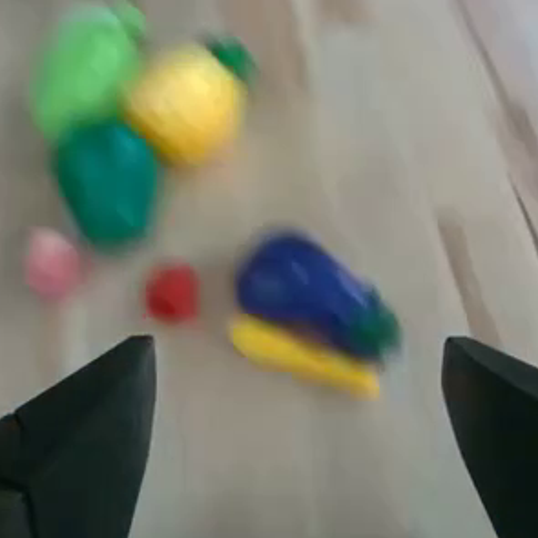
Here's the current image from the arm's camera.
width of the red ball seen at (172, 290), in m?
Roughly 0.022 m.
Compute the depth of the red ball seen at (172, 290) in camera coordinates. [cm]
The camera is 25.3 cm from the red ball seen at (172, 290).
